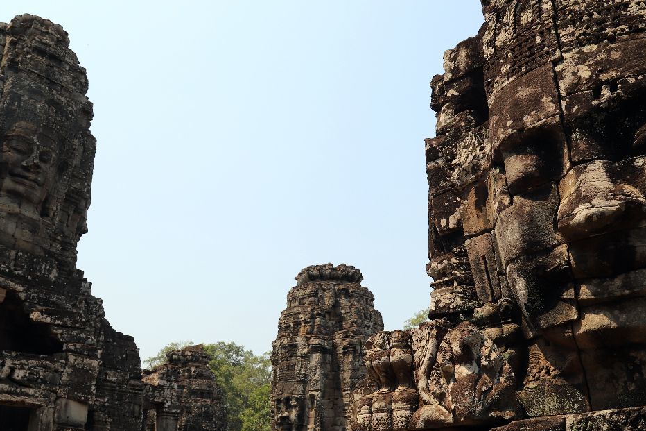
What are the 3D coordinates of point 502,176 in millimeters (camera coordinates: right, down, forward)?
(1266, -273, 4115)

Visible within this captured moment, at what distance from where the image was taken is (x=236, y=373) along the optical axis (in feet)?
152

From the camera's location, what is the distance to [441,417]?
3785 millimetres

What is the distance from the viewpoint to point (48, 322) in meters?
10.6

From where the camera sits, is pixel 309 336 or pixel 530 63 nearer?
pixel 530 63

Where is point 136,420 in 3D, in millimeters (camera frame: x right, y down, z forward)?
(-4151, 4589, 13076)

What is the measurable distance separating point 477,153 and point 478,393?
2.00 meters

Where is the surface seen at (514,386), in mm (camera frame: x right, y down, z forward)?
(1296, 1152, 3888)

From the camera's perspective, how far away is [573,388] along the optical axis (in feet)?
11.6

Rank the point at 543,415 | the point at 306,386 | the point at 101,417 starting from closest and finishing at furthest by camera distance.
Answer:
the point at 543,415 → the point at 101,417 → the point at 306,386

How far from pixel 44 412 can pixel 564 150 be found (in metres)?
9.59

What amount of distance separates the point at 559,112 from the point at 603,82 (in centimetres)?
30

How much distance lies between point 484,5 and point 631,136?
1.93 metres

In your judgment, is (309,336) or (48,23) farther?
(309,336)

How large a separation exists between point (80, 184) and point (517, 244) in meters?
13.1

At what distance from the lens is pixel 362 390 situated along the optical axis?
4652mm

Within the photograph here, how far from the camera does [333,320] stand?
2432 cm

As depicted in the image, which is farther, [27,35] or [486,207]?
[27,35]

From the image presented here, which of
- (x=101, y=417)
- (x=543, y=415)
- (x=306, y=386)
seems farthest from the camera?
(x=306, y=386)

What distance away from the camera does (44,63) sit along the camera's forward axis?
1345 cm

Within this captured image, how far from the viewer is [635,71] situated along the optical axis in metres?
3.49

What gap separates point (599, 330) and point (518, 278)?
0.58m

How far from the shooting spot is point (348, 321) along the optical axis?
78.6 ft
